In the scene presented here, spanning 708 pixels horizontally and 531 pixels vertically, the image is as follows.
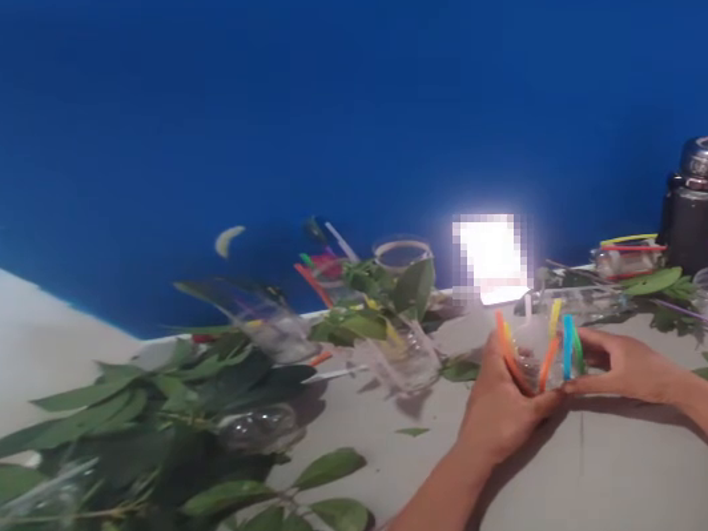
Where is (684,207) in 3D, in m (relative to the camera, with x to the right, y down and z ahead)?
(0.324, -0.087, 0.354)

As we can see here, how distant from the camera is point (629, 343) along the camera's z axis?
0.339 m

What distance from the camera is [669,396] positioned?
0.953ft

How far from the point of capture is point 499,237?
54.3 centimetres

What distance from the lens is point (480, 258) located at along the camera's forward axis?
546mm

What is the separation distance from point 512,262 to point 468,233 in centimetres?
7.6

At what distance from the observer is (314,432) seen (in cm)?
50.8

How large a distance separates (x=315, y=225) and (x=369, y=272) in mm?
113

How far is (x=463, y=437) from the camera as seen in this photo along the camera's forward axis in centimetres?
35.9

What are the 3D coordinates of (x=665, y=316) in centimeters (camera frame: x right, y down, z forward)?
(34.6, 8.3, 40.9)

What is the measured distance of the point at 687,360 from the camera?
1.207 ft

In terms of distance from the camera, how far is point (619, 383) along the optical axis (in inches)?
12.75

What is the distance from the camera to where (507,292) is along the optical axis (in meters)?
0.541

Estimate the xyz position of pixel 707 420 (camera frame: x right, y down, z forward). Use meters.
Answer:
(0.270, 0.176, 0.264)
